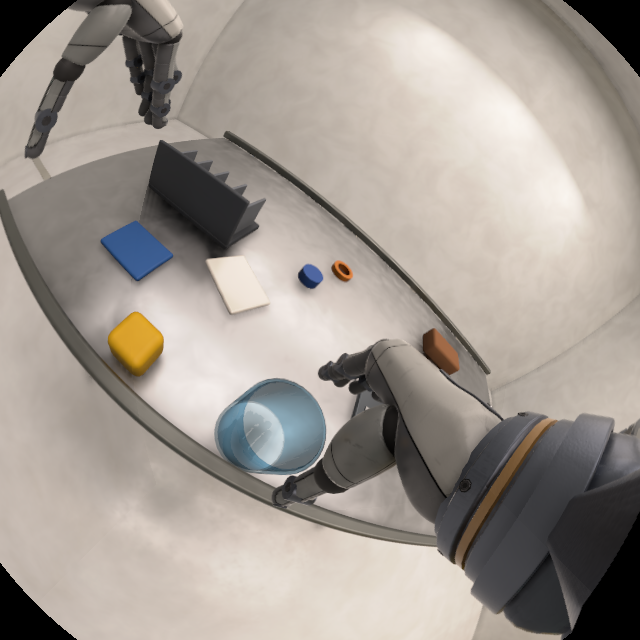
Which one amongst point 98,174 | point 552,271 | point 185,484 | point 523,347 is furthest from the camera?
point 523,347

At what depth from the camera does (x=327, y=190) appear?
2.378 meters

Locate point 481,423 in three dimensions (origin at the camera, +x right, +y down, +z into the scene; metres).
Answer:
(0.052, 0.034, 0.061)

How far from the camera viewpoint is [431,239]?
2337mm

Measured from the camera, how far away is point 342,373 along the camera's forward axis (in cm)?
17.7

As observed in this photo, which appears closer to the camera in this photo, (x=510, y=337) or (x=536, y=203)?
(x=536, y=203)

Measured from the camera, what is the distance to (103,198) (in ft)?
0.833

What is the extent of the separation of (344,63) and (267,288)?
2.691 metres

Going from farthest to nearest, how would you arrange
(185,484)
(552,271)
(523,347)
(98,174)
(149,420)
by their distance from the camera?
(523,347)
(552,271)
(185,484)
(98,174)
(149,420)

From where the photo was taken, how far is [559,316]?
2.141 m

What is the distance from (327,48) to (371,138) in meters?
1.174

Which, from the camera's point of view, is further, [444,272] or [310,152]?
[444,272]

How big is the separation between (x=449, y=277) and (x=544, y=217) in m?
1.405

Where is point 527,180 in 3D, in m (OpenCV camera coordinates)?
(2.104, -1.415, 1.513)

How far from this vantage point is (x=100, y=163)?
10.63 inches

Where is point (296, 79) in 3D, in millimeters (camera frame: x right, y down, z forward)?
(-245, -2504, 1622)

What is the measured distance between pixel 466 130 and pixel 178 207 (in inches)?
101.30

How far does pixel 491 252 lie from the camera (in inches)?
84.43

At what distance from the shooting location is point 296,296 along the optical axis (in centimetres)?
41.0

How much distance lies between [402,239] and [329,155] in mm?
1206

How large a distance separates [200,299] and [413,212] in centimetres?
249.8

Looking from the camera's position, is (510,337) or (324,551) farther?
(510,337)

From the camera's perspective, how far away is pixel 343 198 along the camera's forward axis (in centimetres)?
238.4
